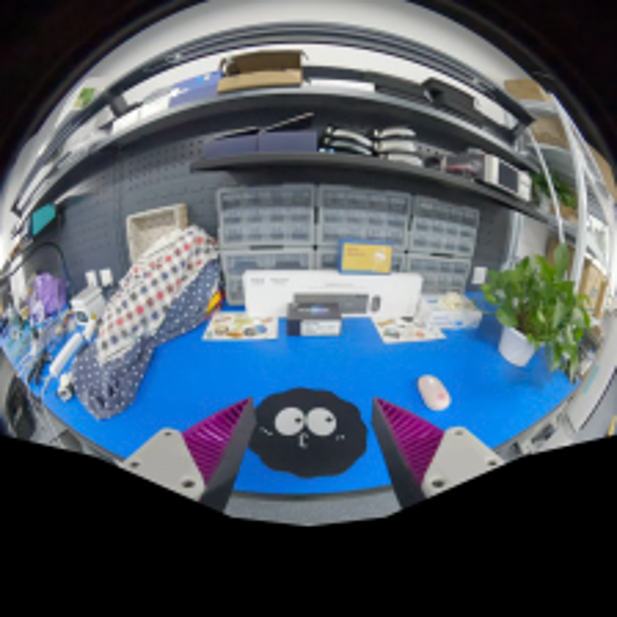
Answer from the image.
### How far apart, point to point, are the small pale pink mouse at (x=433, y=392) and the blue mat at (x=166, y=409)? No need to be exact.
55 cm.

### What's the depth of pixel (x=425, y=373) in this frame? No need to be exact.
51 cm.

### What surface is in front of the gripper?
It is a bright blue desktop with shelves and storage drawers behind it.

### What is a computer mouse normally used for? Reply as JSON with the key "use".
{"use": "moving the pointer and clicking on a computer"}

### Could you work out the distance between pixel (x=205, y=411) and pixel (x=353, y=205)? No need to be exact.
64 cm.

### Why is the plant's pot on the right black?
It isn't black; the pot is white.

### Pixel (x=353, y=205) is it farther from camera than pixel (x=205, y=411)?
Yes.

